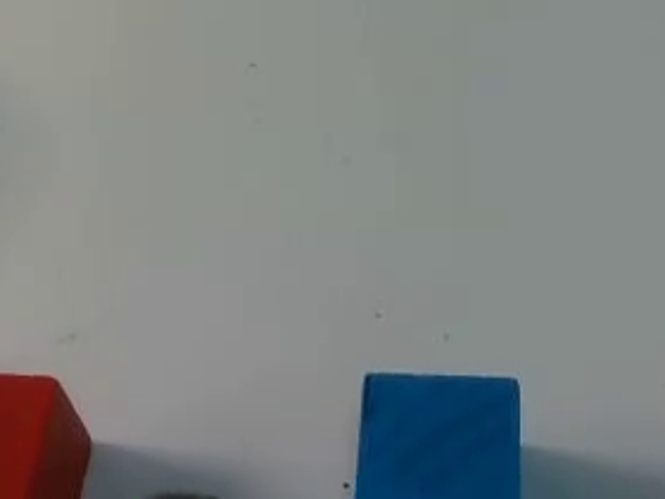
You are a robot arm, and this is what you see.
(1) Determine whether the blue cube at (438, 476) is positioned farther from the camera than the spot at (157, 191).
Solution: No.
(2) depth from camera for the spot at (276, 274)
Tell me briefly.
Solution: Roughly 54.0 centimeters from the viewpoint.
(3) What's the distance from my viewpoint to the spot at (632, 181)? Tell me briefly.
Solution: Somewhere near 54.7 centimeters.
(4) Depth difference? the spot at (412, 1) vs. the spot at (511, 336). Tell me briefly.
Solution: by 8.8 centimeters
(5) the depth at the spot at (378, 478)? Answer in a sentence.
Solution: That's 43.8 centimeters.
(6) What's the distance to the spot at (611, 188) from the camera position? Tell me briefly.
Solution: Around 54.6 centimeters.
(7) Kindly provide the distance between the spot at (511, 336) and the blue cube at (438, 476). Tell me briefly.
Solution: Just about 9.4 centimeters.
